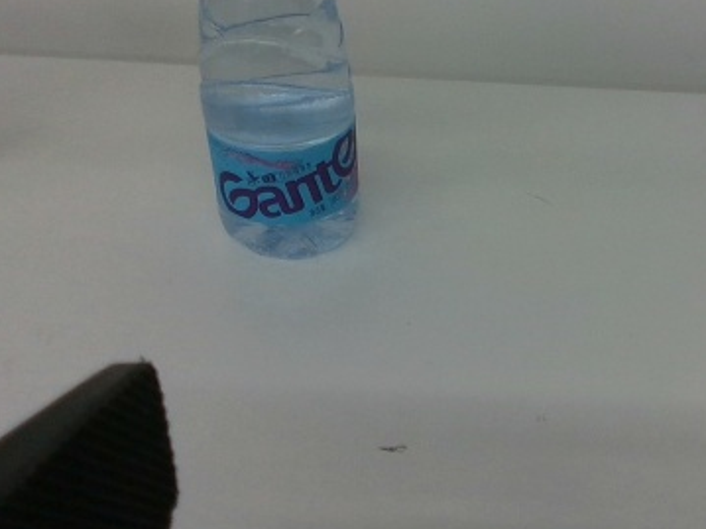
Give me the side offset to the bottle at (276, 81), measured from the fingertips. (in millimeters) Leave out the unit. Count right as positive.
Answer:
-90
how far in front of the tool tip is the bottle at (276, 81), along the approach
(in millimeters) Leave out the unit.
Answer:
260
